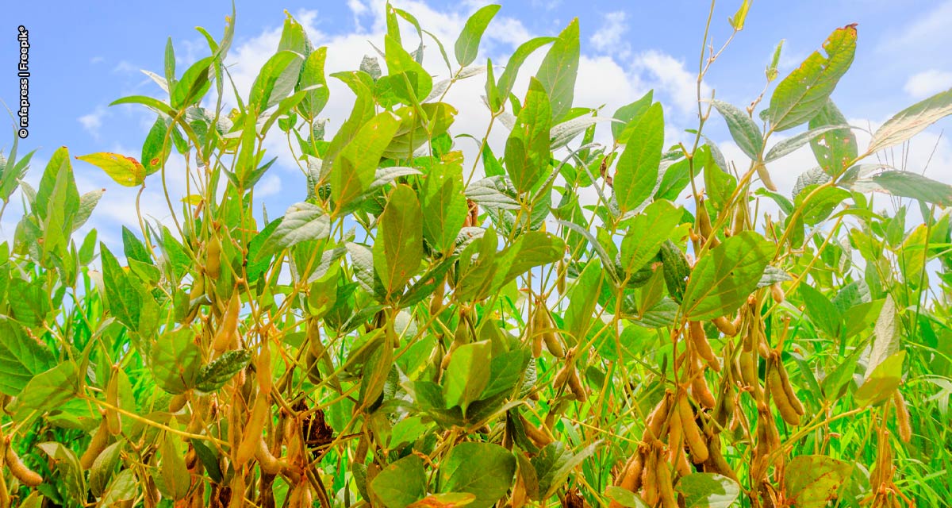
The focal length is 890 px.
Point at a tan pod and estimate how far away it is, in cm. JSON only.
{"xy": [691, 432], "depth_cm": 58.0}
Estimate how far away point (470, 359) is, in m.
0.49
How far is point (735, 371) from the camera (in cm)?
62.8
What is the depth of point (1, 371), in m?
0.60
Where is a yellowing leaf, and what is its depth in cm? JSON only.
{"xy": [118, 167], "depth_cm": 65.5}
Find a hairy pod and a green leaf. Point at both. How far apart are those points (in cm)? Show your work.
Hairy pod: pixel (252, 430), depth ≈ 53.5 cm
Green leaf: pixel (529, 140), depth ≈ 57.6 cm
Gap across the image ≈ 24.6 cm
Depth gap = 57.6 − 53.5 = 4.1 cm
Total distance = √(gap across the image² + depth gap²) = √(24.6² + 4.1²) = 24.9 cm
